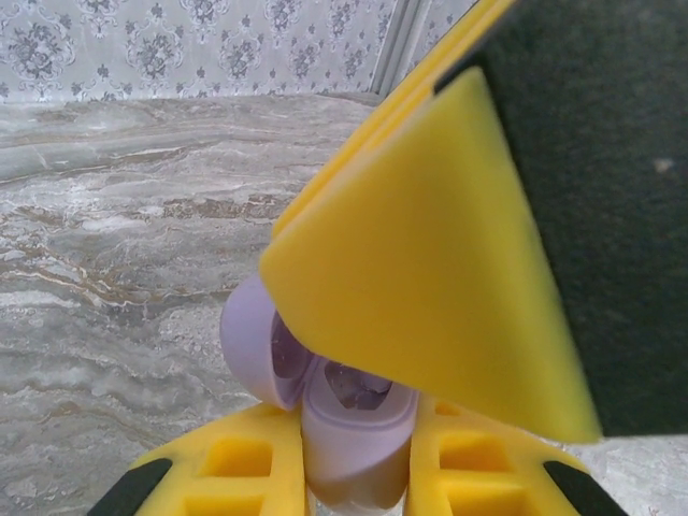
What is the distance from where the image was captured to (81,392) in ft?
0.65

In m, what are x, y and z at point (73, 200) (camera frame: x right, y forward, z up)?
(-0.197, 0.299, 0.042)

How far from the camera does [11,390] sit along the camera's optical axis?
0.19m

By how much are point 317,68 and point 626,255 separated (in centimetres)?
70.3

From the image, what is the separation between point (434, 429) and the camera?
7.0 cm

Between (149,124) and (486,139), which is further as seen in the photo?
(149,124)

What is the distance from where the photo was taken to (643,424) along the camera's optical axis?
1.49 inches

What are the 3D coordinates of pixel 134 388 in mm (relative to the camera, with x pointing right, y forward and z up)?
(-106, 206, -64)

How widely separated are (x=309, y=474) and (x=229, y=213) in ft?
0.96

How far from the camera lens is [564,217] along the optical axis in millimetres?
32

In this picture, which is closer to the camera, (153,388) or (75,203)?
(153,388)

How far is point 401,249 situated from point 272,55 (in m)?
0.63

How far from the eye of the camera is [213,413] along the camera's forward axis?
0.21 metres

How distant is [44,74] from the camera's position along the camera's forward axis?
41.0cm

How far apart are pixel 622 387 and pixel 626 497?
273mm

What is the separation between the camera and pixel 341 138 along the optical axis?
0.53 metres

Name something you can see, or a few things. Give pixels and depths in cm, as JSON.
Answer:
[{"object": "lilac charging case", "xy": [349, 446], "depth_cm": 6.6}]

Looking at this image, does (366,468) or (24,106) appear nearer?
(366,468)
